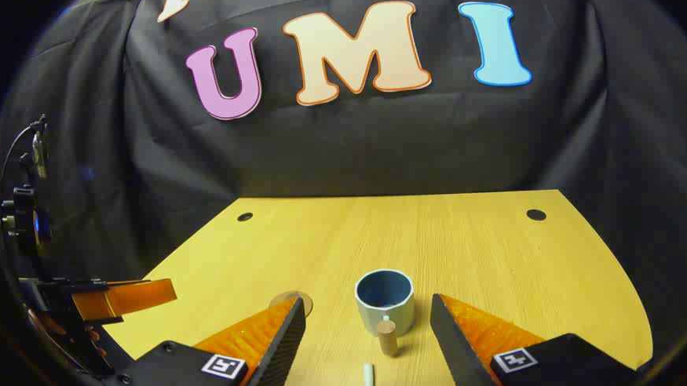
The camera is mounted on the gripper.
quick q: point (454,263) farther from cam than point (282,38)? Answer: Nope.
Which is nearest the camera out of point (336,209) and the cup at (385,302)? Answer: Pretty sure it's the cup at (385,302).
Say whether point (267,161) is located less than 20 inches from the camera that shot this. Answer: Nope.
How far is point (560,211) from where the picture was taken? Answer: I'd say 17.0 inches.
